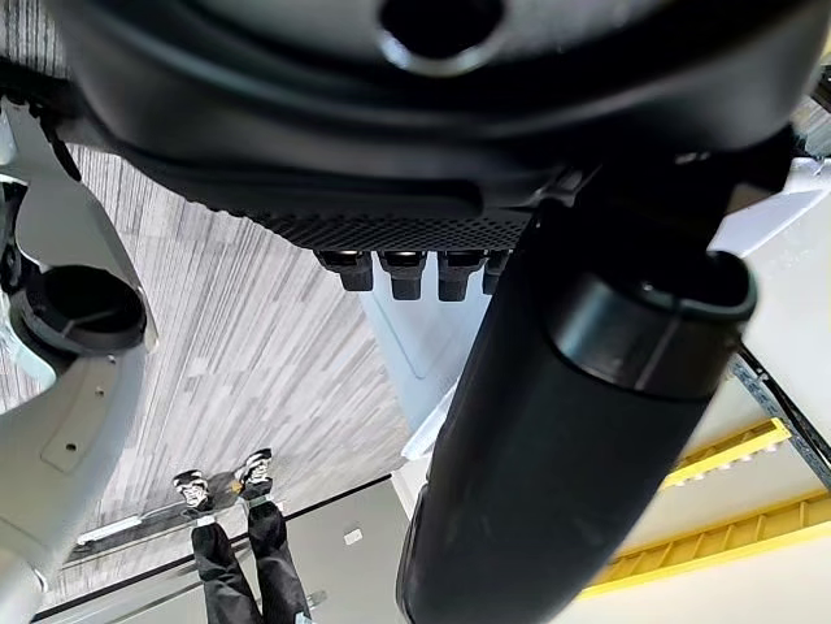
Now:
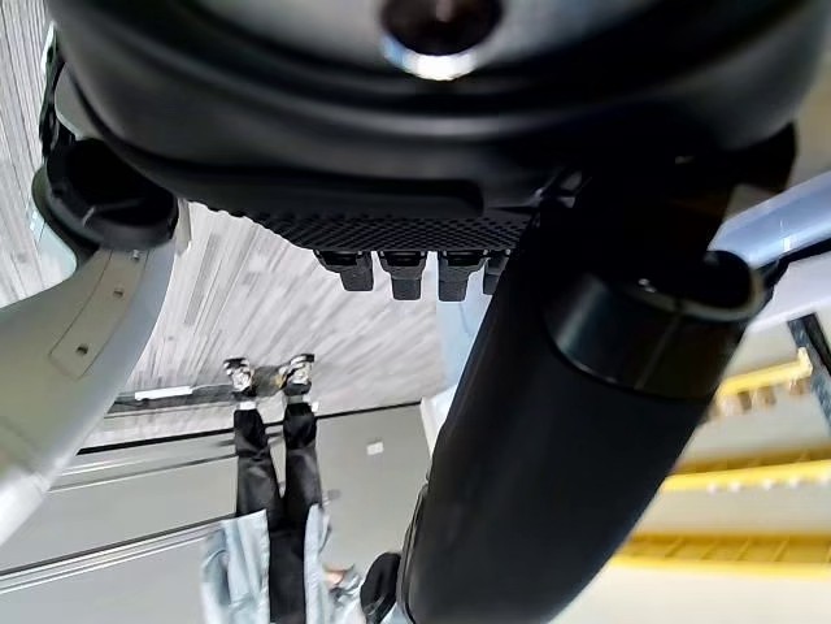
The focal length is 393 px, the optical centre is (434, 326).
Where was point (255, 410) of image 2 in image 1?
[215, 523]
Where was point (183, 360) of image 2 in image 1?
[128, 488]
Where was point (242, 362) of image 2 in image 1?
[193, 474]
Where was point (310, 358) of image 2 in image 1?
[267, 453]
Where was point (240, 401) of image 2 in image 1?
[197, 518]
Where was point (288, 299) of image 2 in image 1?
[235, 395]
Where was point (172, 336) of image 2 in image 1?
hidden
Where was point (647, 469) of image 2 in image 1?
on the gripper
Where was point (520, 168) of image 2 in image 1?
on the gripper
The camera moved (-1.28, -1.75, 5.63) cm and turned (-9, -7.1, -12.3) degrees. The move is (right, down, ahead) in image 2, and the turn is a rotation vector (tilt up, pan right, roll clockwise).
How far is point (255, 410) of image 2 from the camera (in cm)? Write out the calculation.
Match in image 1: (215, 523)
Lens distortion: small
Corrected for the turn = (215, 523) rotated by (9, 7.1, 12.3) degrees = (258, 403)
Shift in y = 403 - 410 = -7 px, too small to triangulate
Depth by eye: about 168.8 cm
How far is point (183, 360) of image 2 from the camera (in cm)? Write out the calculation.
Match in image 1: (128, 488)
Lens distortion: small
Corrected for the turn = (128, 488) rotated by (9, 7.1, 12.3) degrees = (191, 355)
Shift in x = 191 - 183 = 8 px, too small to triangulate
Depth by eye: about 149.0 cm
